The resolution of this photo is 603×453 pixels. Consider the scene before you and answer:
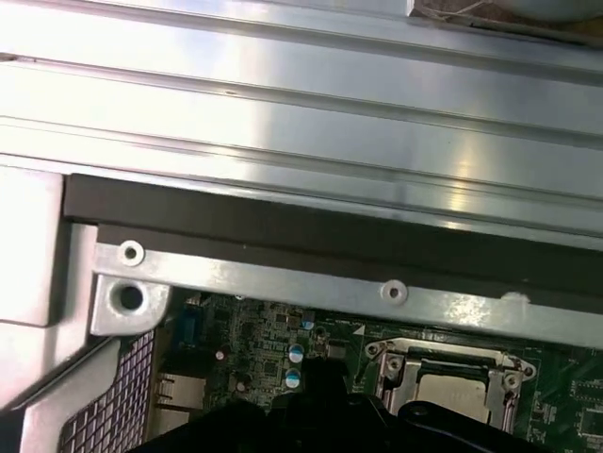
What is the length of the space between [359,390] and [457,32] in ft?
0.771

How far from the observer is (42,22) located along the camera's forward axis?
8.83 inches

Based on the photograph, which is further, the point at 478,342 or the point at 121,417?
the point at 478,342

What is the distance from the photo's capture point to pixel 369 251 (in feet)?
0.233

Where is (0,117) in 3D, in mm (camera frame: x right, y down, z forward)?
(-186, -70, 228)

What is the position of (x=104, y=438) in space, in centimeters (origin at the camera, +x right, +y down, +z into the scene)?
(-7.8, 8.2, 14.6)

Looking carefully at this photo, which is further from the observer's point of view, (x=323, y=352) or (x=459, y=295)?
(x=323, y=352)

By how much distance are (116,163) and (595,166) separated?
0.305 metres

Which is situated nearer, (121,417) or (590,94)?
(121,417)

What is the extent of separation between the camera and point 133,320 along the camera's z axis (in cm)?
7.4

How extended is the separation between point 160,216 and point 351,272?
38 millimetres

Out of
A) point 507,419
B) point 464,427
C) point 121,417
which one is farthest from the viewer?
point 507,419

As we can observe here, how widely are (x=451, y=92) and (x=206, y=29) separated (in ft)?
0.523

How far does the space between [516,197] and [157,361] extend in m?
0.238

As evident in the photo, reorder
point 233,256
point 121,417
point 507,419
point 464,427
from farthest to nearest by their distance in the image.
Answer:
point 507,419 → point 121,417 → point 464,427 → point 233,256

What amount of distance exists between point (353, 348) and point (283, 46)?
191 millimetres

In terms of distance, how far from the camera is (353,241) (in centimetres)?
7.1

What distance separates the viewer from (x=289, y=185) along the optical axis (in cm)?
24.0

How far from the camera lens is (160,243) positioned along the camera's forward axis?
72 millimetres

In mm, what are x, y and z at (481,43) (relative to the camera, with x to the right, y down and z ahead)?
(117, -121, 238)

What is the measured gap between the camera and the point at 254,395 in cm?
22.7

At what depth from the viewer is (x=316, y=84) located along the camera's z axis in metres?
0.234

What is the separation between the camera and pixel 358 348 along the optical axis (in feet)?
0.739
